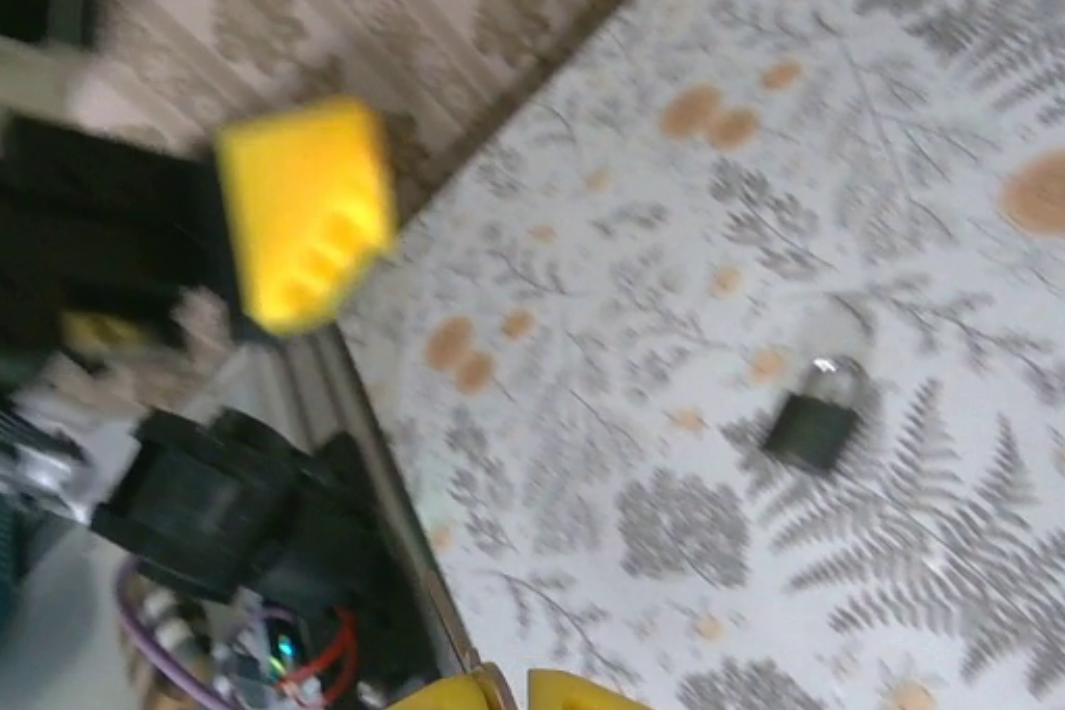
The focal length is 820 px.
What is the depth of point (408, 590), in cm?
43.9
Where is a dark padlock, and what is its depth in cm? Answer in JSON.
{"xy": [812, 429], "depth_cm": 32.4}
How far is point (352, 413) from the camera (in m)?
0.556
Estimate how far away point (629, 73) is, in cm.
53.9
